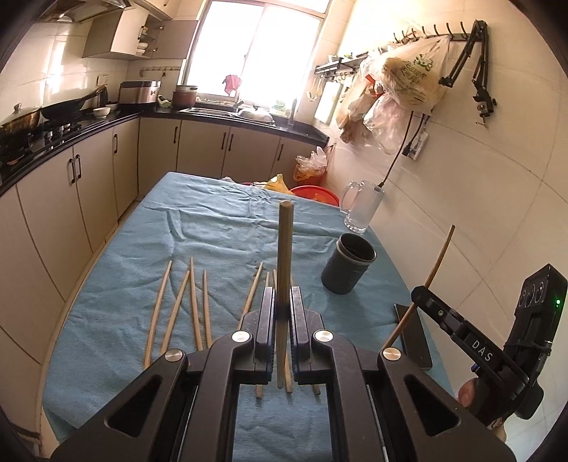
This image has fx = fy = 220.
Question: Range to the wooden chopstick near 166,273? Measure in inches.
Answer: 13.1 in.

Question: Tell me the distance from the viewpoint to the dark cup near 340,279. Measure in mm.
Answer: 406 mm.

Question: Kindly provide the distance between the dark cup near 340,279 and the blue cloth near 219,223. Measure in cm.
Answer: 29.5 cm.

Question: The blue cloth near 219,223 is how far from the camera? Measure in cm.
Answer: 49.6 cm.

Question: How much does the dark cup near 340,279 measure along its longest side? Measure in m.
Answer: 0.127 m.

